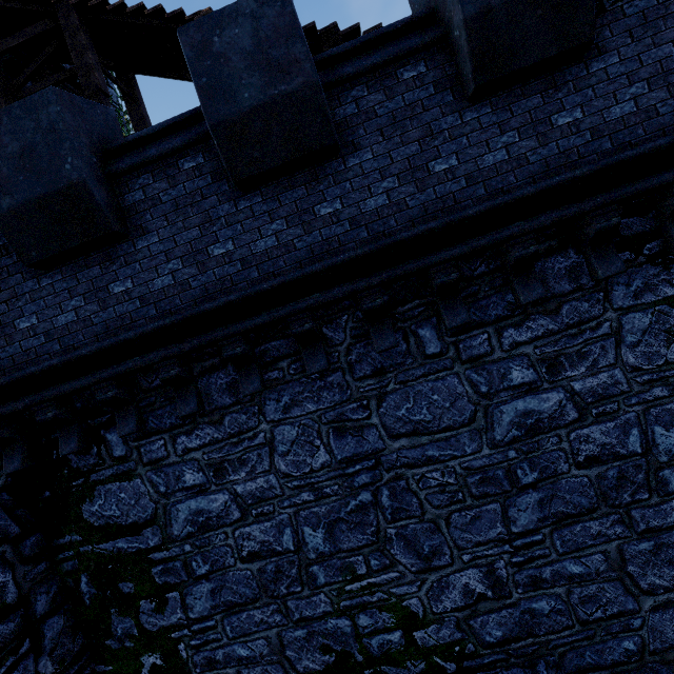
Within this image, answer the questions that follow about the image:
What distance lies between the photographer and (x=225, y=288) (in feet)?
14.6

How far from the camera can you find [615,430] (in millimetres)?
4527

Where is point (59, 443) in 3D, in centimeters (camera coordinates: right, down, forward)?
(-422, 162, 512)

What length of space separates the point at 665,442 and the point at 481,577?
3065 mm

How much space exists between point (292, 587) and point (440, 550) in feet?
7.43

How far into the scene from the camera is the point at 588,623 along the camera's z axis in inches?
183

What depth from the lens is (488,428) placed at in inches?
184

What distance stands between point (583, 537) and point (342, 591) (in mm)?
3459

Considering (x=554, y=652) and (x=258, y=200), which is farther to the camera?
(x=554, y=652)

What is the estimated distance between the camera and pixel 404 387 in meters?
4.77

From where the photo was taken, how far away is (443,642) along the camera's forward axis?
15.9 ft

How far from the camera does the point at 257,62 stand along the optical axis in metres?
3.79

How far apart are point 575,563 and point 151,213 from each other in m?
7.49

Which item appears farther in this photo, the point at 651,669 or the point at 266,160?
the point at 651,669

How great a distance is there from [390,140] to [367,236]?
3.96 ft

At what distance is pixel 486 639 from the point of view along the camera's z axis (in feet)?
15.7

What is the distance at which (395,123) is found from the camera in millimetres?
4172

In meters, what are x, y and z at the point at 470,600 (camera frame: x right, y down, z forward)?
(1.89, 3.75, 4.79)

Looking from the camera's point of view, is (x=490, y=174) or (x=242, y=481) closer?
(x=490, y=174)

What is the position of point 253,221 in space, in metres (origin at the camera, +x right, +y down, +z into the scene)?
(-1.09, -1.50, 4.38)

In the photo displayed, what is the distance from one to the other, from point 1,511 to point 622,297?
9.50 metres
